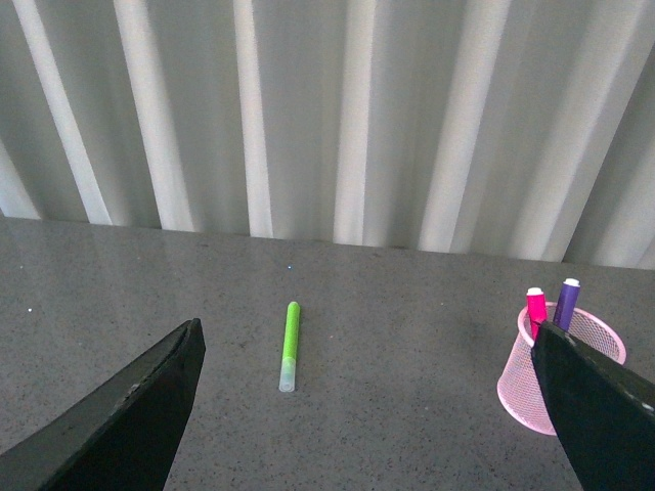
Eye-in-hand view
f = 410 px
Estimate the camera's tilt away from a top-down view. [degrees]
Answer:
approximately 60 degrees
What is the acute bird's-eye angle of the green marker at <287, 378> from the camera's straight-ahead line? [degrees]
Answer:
approximately 1 degree
